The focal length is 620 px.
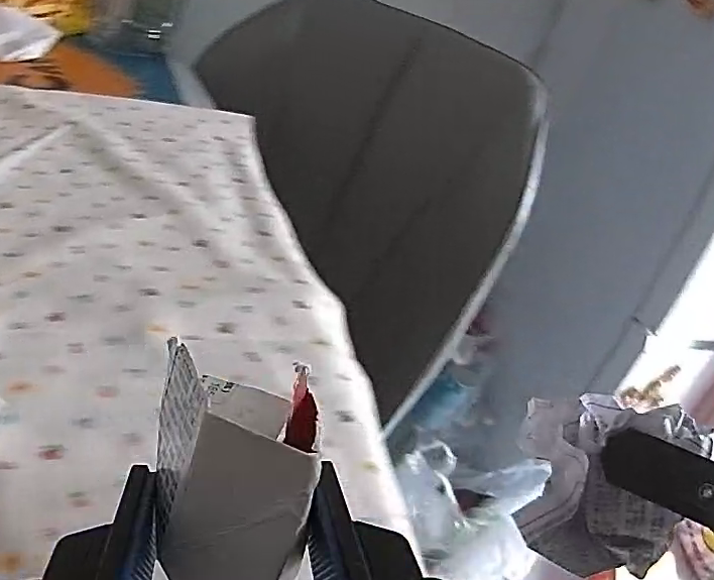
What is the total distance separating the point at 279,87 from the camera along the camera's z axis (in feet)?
2.575

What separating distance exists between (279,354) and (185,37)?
82.9cm

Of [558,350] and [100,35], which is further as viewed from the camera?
[558,350]

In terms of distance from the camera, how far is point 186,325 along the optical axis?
316 mm

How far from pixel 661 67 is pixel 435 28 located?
45.6 centimetres

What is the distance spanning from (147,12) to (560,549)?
810mm

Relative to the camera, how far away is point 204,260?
376mm

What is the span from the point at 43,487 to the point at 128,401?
0.062m

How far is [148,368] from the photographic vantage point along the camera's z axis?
279 millimetres

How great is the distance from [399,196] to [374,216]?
44mm

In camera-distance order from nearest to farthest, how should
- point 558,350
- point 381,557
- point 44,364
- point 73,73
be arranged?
point 381,557
point 44,364
point 73,73
point 558,350

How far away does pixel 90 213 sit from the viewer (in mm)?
373

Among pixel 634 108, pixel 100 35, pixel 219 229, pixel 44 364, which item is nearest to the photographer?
pixel 44 364

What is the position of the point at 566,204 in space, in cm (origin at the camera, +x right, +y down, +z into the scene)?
(41.3, -16.7, 116.1)

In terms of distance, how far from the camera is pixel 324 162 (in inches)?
31.72

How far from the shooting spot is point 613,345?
1051mm

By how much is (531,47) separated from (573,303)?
0.523 metres

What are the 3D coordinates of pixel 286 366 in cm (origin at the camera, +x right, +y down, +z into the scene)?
(-3.6, 4.0, 31.9)

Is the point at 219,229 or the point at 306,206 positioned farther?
the point at 306,206

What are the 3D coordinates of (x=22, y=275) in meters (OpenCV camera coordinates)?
(-0.178, -0.009, 0.298)

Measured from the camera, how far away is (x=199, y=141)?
0.545 meters

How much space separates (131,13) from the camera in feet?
2.441

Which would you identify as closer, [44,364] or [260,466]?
[260,466]
